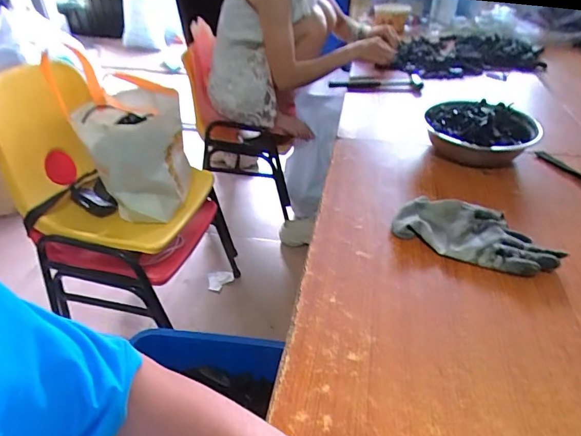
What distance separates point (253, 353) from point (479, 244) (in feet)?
1.48

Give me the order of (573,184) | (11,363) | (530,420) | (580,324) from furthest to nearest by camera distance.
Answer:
1. (573,184)
2. (580,324)
3. (530,420)
4. (11,363)

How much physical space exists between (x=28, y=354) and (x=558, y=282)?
550 mm

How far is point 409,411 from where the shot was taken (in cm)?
37.5

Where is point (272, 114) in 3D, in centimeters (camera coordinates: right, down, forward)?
(-5.9, -33.6, 132.6)

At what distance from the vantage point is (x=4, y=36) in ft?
5.35

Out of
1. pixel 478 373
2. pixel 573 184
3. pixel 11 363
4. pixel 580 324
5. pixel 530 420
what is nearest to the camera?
pixel 11 363

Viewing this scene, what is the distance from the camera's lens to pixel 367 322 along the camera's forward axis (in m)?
0.46

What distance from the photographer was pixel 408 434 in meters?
0.36

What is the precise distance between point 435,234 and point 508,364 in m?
0.19

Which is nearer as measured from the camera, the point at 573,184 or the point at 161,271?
the point at 573,184

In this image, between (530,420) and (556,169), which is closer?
(530,420)

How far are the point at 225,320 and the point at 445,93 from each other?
0.92 m

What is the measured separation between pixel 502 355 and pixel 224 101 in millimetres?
1026

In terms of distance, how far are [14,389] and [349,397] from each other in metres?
0.28

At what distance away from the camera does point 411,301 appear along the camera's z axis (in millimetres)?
476

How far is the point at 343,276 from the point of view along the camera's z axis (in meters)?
0.51

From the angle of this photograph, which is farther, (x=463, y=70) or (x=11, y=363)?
(x=463, y=70)

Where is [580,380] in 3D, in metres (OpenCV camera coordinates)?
(0.283, 0.159, 0.398)

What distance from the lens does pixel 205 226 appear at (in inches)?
44.51

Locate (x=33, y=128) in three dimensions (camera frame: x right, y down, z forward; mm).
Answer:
(-634, -220, 1003)

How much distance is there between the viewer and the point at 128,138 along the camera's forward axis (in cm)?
78.3

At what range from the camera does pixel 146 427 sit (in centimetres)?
27.4
